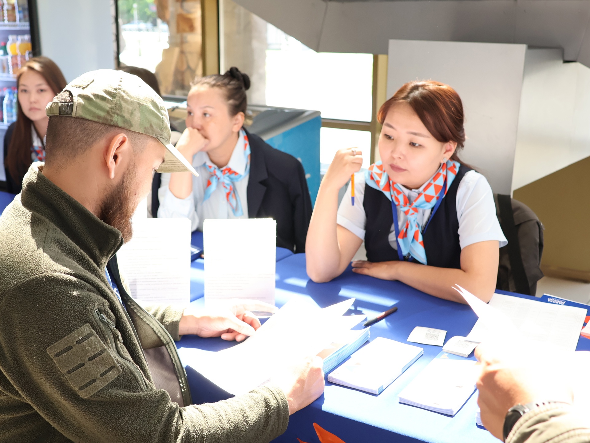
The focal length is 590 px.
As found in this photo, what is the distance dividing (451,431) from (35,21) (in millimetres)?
4612

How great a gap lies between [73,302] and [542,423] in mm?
751

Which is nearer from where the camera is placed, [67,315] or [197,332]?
[67,315]

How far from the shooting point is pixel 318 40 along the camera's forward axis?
13.2ft

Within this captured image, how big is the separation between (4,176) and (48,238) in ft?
17.1

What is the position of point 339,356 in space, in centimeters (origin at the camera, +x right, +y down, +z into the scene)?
(11, 33, 147)

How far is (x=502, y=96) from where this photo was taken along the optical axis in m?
2.88

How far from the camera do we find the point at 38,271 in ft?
3.15

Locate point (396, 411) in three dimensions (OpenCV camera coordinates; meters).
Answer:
(0.22, 0.41, 1.27)

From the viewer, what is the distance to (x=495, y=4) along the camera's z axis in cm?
326

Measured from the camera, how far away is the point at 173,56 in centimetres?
645

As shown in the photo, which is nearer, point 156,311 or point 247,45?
point 156,311

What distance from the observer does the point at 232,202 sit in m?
2.74

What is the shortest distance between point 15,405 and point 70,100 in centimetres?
56

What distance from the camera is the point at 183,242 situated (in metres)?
1.83

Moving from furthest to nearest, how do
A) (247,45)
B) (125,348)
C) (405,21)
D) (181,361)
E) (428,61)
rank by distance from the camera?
(247,45), (405,21), (428,61), (181,361), (125,348)

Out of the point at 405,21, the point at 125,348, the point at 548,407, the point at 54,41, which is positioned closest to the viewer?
the point at 548,407

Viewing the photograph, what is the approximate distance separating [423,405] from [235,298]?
0.73m

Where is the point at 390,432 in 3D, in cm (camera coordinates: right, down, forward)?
(19, 43, 120)

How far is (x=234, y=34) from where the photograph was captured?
20.9 feet

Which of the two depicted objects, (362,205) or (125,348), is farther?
(362,205)

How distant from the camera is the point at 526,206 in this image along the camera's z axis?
2403 millimetres

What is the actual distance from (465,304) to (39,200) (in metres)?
1.29
